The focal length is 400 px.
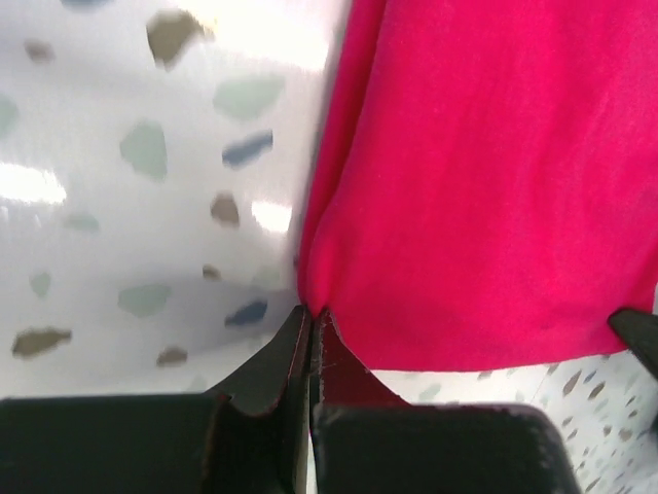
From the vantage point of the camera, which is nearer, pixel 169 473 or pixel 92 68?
pixel 169 473

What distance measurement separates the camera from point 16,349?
0.381 ft

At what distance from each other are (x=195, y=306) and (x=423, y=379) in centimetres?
12.1

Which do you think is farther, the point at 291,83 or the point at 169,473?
the point at 291,83

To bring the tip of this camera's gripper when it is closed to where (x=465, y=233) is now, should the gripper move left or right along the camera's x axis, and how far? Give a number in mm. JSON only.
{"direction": "right", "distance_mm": 60}

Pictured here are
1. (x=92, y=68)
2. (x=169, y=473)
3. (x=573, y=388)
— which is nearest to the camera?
(x=169, y=473)

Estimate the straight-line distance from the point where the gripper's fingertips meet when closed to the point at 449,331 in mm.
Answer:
68

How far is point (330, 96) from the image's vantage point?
12.3 cm

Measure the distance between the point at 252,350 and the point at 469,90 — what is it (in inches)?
4.76

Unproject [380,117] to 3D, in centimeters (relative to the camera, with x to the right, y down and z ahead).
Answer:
(1.4, -4.2, 12.6)

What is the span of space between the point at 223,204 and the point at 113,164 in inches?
1.24

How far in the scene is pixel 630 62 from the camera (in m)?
0.16

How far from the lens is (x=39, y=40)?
9.1cm

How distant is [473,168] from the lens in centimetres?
15.0

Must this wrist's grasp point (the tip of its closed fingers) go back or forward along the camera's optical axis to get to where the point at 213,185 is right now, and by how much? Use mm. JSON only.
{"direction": "back", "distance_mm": 28}

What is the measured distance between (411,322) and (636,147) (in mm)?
131

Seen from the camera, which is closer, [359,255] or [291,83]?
[291,83]

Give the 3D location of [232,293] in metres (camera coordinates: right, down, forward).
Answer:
(-0.035, 0.015, 0.137)

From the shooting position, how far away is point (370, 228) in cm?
14.1

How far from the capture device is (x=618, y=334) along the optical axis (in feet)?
0.77

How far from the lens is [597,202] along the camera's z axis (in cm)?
18.6

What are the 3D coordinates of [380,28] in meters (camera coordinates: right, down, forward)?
(0.013, -0.066, 0.118)

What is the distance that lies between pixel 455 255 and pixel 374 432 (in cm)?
13.9

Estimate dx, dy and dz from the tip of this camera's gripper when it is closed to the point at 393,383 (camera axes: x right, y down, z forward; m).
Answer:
(0.036, 0.039, 0.043)

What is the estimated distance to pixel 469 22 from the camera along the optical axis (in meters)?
0.12

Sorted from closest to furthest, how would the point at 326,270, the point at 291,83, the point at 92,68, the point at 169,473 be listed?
the point at 169,473, the point at 92,68, the point at 291,83, the point at 326,270

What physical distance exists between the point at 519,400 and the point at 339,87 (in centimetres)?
22.3
